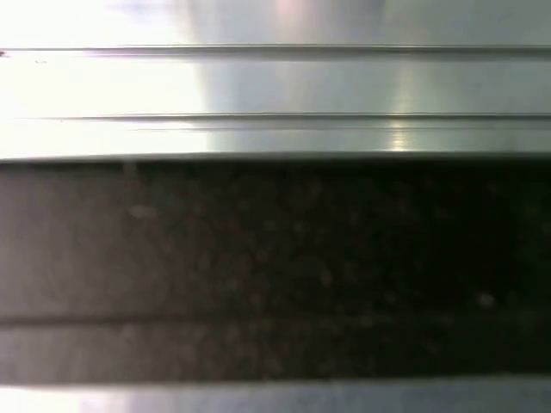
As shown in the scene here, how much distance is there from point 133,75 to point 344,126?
0.125 meters

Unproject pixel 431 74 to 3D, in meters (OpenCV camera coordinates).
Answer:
(0.089, -0.078, 0.193)

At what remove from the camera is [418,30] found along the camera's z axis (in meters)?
0.194

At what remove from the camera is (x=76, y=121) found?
0.195 meters

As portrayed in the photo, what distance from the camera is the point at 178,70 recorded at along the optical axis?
19.4 centimetres

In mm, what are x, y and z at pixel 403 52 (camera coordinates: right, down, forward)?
(73, -91, 194)

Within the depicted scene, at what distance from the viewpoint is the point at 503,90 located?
193mm

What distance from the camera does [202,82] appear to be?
0.194m

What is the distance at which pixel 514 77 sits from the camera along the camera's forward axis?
0.193 meters

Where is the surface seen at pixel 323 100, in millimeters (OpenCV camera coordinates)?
(27, -63, 194)

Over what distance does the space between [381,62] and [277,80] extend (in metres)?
0.061

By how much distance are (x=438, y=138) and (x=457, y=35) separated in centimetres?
6.0

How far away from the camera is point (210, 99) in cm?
19.4

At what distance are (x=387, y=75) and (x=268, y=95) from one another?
0.069 m

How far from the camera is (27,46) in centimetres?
19.4

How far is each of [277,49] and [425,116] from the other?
0.306 ft

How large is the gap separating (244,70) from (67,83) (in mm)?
103

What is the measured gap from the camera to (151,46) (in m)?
0.194
